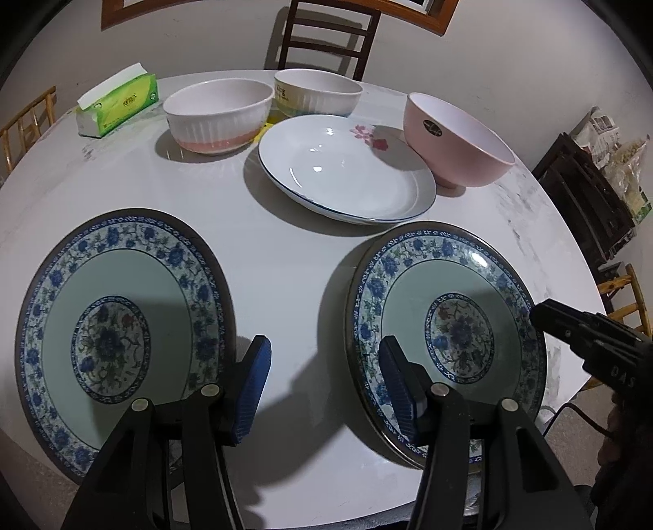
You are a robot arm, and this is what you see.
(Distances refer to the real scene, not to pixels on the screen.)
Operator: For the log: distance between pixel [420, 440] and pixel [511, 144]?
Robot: 2.051 m.
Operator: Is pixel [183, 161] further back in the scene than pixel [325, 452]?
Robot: Yes.
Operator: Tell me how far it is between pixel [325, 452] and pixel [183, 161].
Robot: 0.282 m.
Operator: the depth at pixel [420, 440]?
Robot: 0.062 m.
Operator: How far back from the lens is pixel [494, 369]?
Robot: 0.157 m.
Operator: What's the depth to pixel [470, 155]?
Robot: 0.193 m.
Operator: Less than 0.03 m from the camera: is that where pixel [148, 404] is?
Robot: No.
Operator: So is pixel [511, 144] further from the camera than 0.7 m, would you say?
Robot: Yes.
